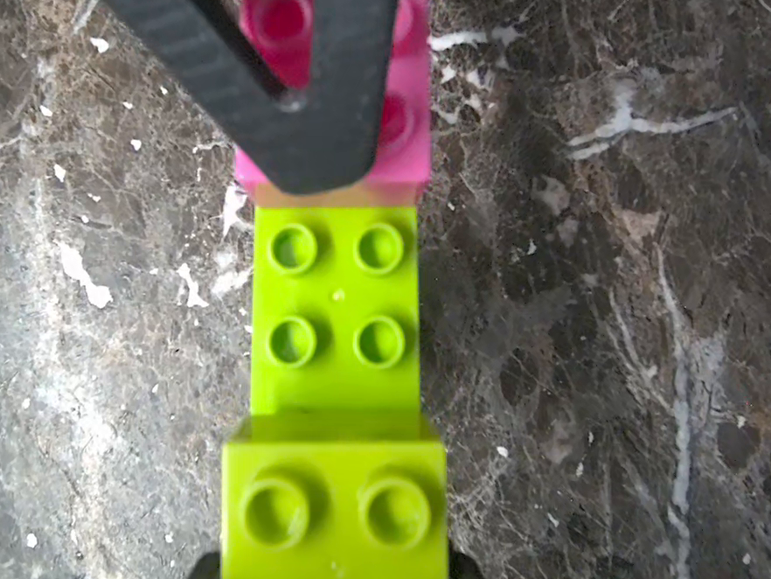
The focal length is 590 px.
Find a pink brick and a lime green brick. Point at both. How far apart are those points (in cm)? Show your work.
Pink brick: pixel (274, 11), depth ≈ 9.5 cm
Lime green brick: pixel (332, 533), depth ≈ 8.0 cm
Gap across the image ≈ 7.2 cm
Depth gap = 9.5 − 8.0 = 1.5 cm
Total distance = √(gap across the image² + depth gap²) = √(7.2² + 1.5²) = 7.4 cm
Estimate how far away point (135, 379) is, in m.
0.234
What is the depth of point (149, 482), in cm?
22.8
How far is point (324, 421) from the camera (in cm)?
9.4
